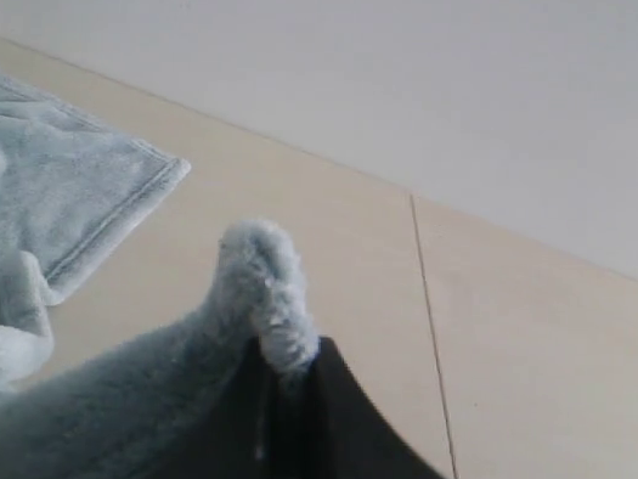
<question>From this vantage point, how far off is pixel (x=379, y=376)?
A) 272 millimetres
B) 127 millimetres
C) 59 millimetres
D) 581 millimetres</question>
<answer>D) 581 millimetres</answer>
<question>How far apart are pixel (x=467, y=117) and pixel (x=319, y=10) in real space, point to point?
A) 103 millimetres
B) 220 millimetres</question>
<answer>B) 220 millimetres</answer>
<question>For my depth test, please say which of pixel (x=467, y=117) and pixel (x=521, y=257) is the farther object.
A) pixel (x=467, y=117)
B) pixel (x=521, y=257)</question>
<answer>B) pixel (x=521, y=257)</answer>
